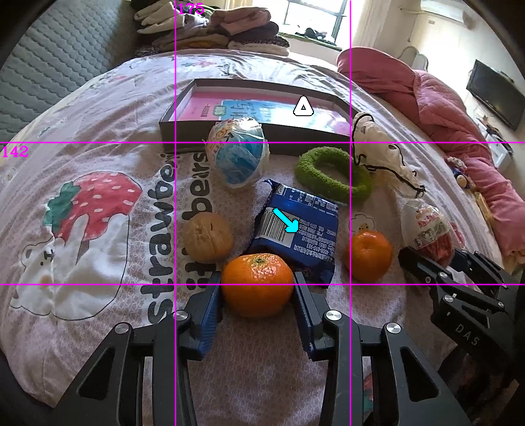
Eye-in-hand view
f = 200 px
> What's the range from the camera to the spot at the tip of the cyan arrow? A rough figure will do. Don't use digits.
One hundred thirty-one millimetres
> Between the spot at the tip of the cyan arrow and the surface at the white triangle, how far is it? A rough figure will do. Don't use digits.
Three hundred twenty millimetres
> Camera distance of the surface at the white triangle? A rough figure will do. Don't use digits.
Three hundred thirty-eight millimetres
